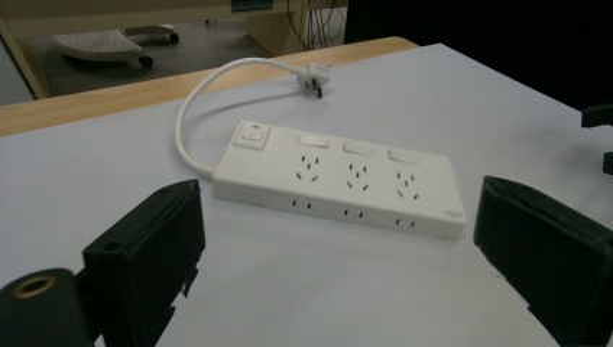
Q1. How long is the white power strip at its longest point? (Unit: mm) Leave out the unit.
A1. 208

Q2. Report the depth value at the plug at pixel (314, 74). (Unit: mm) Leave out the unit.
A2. 388

